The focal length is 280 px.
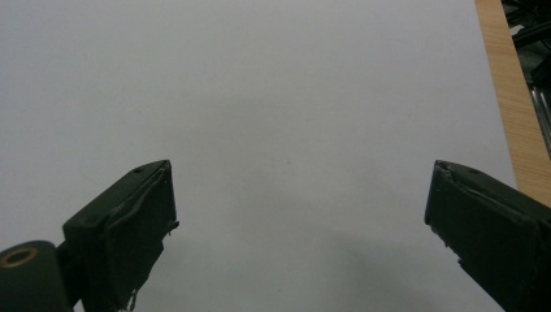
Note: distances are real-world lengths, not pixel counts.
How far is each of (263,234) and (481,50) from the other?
0.654 ft

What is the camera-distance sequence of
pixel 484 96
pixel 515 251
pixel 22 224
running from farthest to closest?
pixel 484 96
pixel 22 224
pixel 515 251

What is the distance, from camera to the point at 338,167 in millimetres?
149

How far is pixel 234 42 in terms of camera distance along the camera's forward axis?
0.197 metres

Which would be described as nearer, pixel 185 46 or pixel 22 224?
pixel 22 224

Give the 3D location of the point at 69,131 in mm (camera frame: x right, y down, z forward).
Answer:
(-114, -13, 156)

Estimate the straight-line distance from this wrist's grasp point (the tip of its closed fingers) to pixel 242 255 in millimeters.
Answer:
46

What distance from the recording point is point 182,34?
200 millimetres

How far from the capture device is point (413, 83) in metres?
0.181

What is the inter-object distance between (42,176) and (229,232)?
0.101m

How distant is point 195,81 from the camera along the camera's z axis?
0.177m

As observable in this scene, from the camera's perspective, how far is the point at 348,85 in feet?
0.586

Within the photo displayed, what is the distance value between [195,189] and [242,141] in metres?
0.036

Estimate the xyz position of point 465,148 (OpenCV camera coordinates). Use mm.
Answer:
(107, -4, 157)

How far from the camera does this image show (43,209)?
0.436ft

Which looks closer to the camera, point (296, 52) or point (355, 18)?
point (296, 52)

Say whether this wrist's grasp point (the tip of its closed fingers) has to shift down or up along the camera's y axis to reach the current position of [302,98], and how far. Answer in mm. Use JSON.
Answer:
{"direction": "up", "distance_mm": 42}

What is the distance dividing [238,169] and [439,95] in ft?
0.438

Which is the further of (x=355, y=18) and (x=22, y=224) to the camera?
(x=355, y=18)

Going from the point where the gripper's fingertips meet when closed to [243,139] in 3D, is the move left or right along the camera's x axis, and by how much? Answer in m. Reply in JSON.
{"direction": "left", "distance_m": 0.026}

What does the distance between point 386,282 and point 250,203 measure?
70 millimetres

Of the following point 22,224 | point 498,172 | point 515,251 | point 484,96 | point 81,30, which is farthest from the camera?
point 81,30

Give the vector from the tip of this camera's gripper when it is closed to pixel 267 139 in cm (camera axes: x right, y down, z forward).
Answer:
(-1.3, -1.5, 4.4)

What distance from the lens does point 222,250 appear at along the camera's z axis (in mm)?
126

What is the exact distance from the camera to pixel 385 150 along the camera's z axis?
155 millimetres

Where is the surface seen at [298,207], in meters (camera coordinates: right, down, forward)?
(0.011, 0.025, 0.137)
